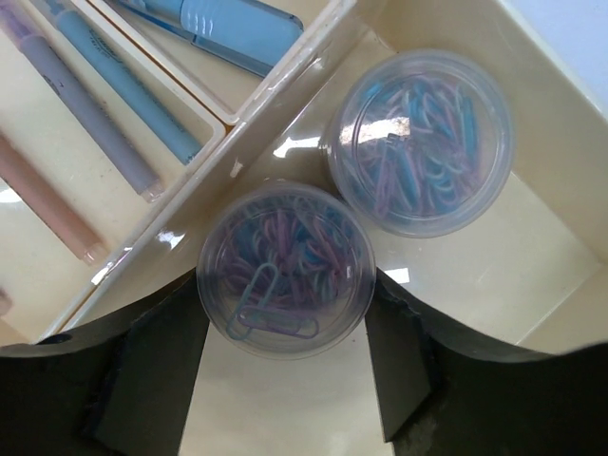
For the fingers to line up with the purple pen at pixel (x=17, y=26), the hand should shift 11.5 cm to the left.
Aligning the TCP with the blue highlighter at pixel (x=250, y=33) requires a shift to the left.
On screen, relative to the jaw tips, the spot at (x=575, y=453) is lower.
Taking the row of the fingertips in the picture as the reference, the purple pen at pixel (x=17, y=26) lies above it.
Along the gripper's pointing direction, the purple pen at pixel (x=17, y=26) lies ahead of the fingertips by 8.3 cm.
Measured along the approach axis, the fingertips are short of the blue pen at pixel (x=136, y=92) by 6.3 cm.
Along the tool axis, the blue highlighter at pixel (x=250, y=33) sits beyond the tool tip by 7.4 cm.
